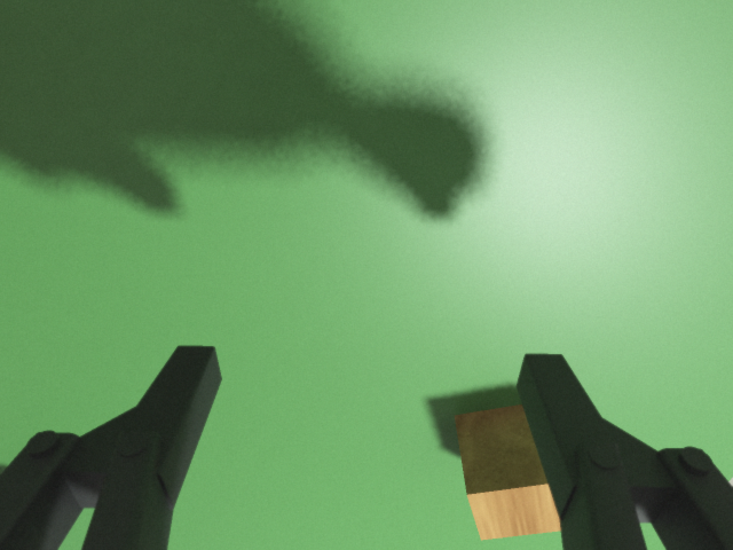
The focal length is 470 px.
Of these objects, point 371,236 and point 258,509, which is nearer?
point 371,236

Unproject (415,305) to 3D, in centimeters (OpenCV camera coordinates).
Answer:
(1.6, 1.0, 15.4)

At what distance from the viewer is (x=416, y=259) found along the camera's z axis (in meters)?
0.14

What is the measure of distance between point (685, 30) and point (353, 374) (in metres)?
0.14

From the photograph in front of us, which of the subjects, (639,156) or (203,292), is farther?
(203,292)

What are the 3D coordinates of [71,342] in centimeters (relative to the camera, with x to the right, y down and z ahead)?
(-10.4, 2.4, 16.7)

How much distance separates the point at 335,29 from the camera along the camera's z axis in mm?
107

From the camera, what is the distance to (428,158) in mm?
125

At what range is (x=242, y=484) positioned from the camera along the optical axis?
21.8 cm

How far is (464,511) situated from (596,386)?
9.8 cm

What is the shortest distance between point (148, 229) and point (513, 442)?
0.465 feet

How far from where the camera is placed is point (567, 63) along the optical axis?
0.11 metres

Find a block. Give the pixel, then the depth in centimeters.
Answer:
(504, 474), 16.1 centimeters

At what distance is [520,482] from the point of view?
0.517 ft

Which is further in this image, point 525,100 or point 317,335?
point 317,335

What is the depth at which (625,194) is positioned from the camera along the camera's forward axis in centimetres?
12.9

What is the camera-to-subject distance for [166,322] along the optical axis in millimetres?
161

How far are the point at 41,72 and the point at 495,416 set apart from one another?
0.580ft
